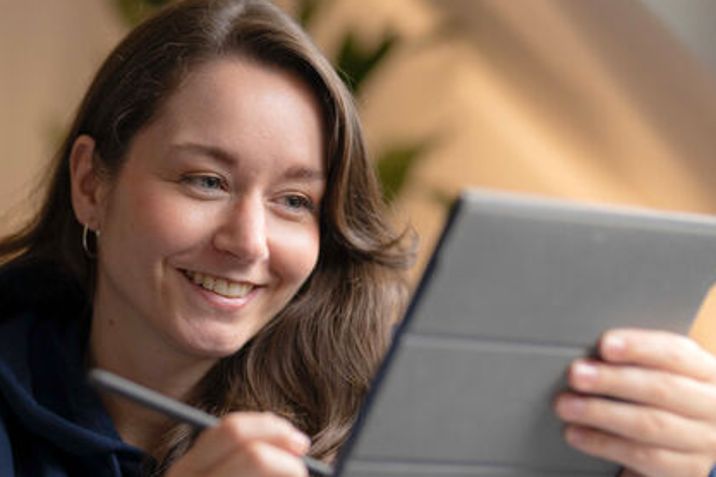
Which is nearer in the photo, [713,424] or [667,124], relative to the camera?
[713,424]

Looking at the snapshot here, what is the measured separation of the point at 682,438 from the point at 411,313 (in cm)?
24

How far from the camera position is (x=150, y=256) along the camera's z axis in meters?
1.23

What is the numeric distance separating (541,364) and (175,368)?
1.86ft

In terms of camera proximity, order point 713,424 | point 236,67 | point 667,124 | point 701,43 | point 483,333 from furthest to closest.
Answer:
point 667,124, point 701,43, point 236,67, point 713,424, point 483,333

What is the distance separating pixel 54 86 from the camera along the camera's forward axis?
2678 mm

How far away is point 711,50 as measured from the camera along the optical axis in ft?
5.46

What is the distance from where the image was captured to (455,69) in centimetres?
283

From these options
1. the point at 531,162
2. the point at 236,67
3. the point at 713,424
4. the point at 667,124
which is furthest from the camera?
the point at 531,162

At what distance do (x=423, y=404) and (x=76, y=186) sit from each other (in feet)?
2.18

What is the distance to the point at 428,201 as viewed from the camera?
273 centimetres

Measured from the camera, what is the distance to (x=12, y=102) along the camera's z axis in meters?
2.66

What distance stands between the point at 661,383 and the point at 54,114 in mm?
1972

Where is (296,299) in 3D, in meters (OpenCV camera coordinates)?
(-0.06, 0.06, 1.37)

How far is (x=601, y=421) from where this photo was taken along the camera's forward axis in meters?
0.85

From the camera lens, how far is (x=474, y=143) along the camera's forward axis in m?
2.83

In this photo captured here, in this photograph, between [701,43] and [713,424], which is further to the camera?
[701,43]

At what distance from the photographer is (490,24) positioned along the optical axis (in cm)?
253

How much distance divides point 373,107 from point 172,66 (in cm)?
152

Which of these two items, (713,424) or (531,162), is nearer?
(713,424)

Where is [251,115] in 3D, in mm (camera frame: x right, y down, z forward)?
(-91, -104, 1242)

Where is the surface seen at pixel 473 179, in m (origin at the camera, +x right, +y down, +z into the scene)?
(0.22, -0.11, 2.84)

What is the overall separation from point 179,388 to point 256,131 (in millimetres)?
262
